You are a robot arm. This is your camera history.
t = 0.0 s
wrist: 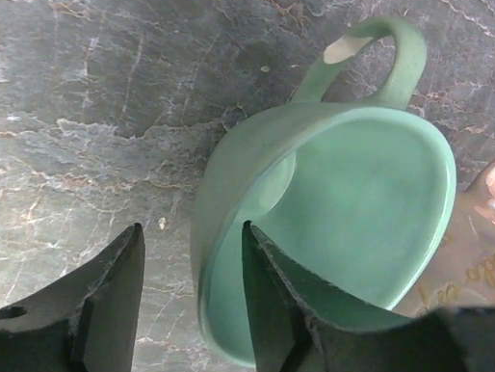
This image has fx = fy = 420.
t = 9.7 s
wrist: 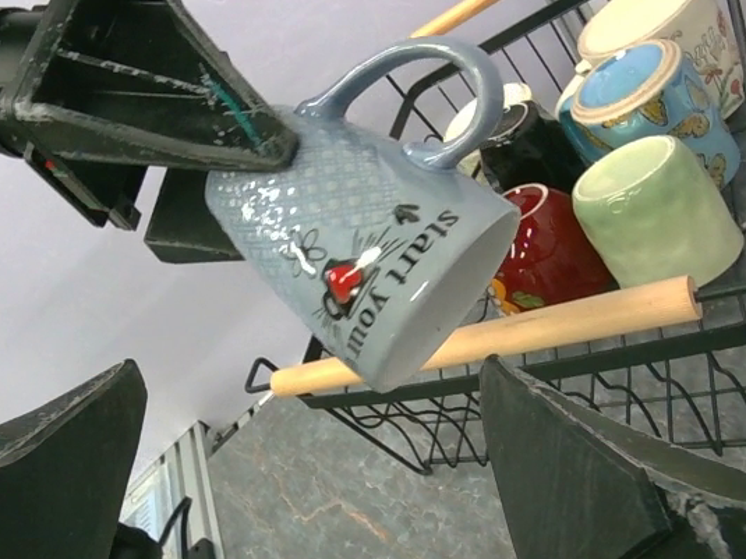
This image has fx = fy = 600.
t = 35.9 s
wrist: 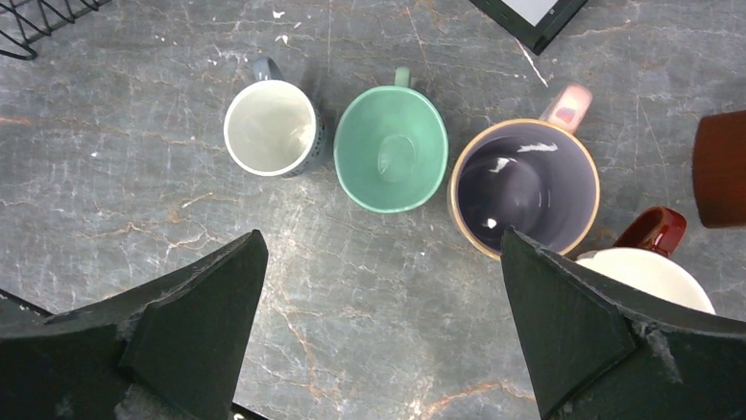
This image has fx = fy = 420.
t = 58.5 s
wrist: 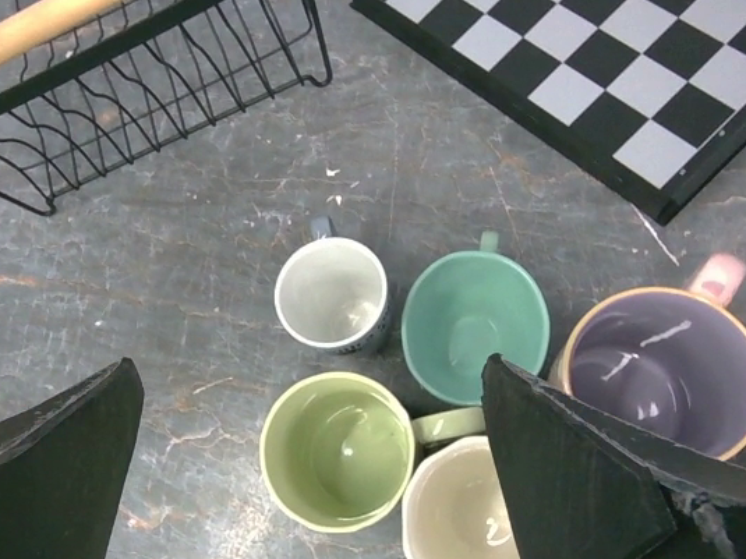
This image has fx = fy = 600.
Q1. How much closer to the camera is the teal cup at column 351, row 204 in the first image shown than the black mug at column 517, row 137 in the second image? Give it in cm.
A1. 35.6 cm.

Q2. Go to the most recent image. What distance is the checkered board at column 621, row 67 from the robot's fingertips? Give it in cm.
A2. 37.4 cm.

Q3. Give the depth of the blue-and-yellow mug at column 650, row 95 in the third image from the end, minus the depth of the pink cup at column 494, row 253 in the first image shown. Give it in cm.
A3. 27.3 cm.

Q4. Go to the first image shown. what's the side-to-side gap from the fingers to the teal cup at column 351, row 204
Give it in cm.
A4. 6.2 cm right.

